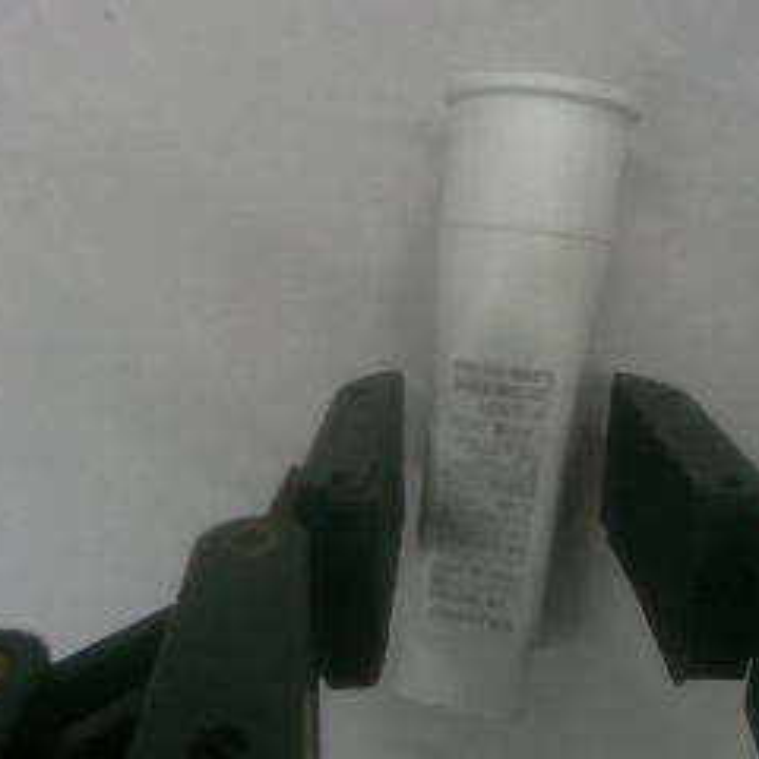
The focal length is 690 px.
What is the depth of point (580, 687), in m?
0.12
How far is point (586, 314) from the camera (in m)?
0.09
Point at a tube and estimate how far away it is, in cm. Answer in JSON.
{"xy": [510, 428], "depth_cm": 9.3}
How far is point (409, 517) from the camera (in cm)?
10.5
